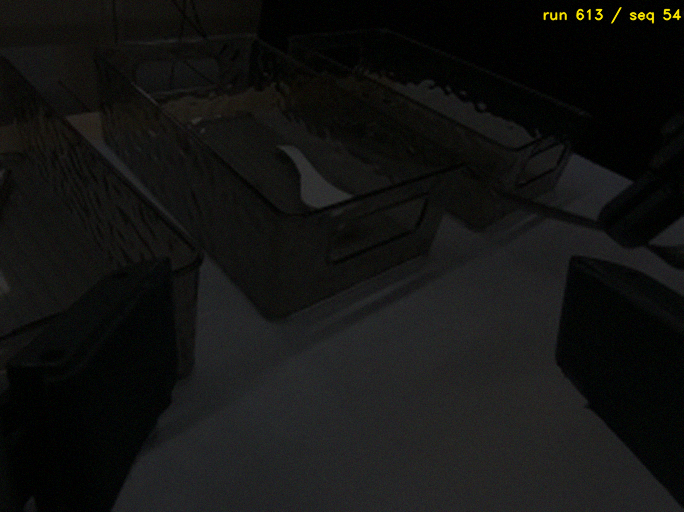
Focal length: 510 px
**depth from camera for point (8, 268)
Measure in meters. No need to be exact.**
roughly 0.29 metres

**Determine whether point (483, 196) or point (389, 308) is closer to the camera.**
point (389, 308)

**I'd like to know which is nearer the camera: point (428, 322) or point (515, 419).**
point (515, 419)

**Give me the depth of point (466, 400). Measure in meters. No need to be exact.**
roughly 0.28 metres

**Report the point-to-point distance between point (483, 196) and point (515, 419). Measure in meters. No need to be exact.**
roughly 0.18 metres

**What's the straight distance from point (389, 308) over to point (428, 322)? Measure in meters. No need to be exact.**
roughly 0.03 metres

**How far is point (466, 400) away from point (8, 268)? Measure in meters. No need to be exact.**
roughly 0.27 metres

